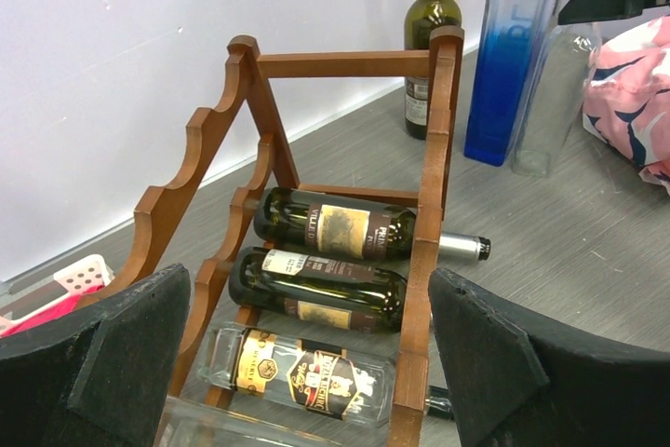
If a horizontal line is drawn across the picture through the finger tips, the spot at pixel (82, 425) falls below it.
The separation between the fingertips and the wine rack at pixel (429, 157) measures 17.8 cm.
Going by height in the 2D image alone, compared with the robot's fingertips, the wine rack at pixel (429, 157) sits higher.
